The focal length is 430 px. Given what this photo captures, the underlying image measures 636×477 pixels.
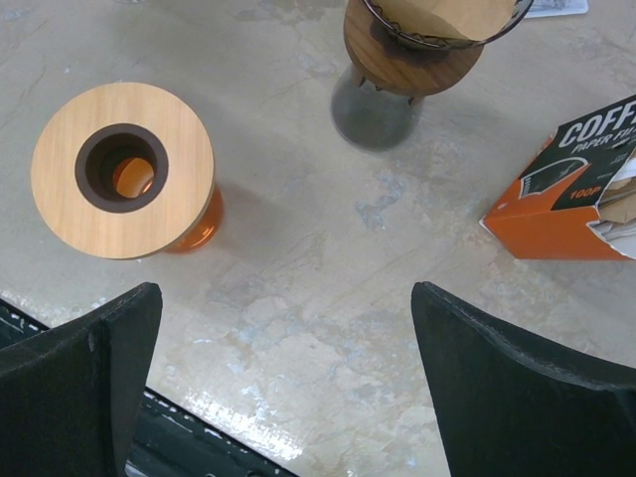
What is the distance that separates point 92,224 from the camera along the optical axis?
26.7 centimetres

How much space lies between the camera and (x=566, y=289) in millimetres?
435

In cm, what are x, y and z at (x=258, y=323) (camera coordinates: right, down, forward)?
(-5.7, 8.1, 40.5)

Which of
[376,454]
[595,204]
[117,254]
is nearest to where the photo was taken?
[117,254]

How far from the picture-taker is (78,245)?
0.26m

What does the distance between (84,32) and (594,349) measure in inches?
23.72

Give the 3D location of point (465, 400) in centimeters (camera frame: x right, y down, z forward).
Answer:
(3.6, 4.0, 10.7)

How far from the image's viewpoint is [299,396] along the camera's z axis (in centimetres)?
39.9

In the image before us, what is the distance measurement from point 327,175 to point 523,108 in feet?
0.71

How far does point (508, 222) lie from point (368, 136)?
0.509 ft

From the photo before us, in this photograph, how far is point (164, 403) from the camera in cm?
38.6

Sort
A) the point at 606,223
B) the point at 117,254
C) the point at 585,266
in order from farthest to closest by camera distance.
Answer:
the point at 585,266, the point at 606,223, the point at 117,254

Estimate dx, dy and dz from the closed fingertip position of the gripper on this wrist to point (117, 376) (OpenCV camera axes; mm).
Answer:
(-41, 18, -41)

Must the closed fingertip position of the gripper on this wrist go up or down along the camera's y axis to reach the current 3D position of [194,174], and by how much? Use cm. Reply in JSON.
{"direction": "up", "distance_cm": 6.0}

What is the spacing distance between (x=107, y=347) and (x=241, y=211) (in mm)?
324

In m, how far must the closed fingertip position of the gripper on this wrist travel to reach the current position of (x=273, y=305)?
0.27

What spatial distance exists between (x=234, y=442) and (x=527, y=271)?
1.065ft

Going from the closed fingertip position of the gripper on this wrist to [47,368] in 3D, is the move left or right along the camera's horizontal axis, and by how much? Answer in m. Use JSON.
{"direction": "left", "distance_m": 0.039}

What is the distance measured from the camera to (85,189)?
0.27 metres

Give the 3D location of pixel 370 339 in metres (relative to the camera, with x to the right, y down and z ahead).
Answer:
(0.049, 0.096, 0.412)

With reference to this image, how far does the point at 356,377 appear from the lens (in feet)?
1.33

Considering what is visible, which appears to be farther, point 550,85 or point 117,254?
point 550,85

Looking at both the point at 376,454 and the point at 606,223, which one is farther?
the point at 376,454

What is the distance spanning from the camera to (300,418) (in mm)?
396

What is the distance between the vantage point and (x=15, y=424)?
0.220 feet

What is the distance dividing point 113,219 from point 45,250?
0.19m

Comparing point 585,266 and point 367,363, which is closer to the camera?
point 367,363
